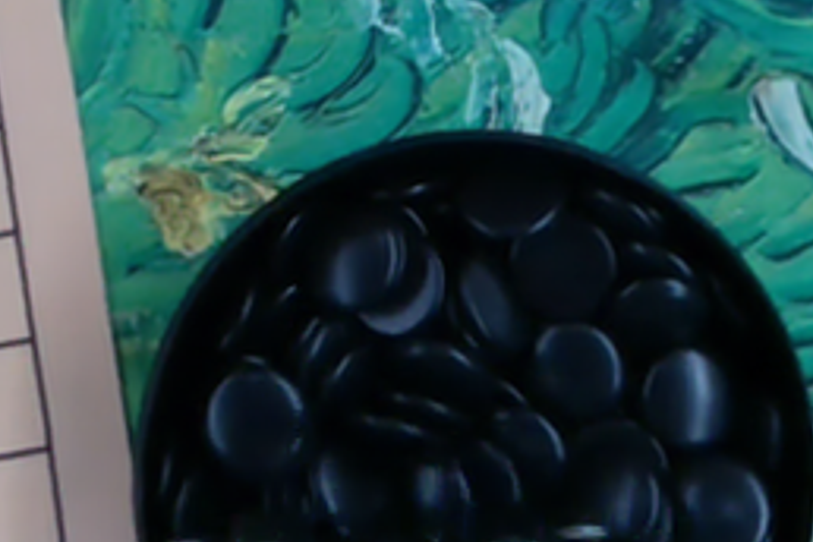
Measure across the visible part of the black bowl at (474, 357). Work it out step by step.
Physical size ≈ 12.2 cm
Edges: (168, 333), (797, 373)
Size in the image = √((797 - 168)² + (373 - 333)²) = 630 px
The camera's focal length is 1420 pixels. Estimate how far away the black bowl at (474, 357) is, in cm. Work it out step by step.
Depth = focal length × physical size / size in the image = 1420 × 12.2 / 630 = 27.5 cm
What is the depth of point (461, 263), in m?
0.282
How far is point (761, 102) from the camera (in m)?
0.322
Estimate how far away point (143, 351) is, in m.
0.315
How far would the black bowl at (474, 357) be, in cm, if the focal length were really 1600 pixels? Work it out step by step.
Depth = focal length × physical size / size in the image = 1600 × 12.2 / 630 = 31.0 cm
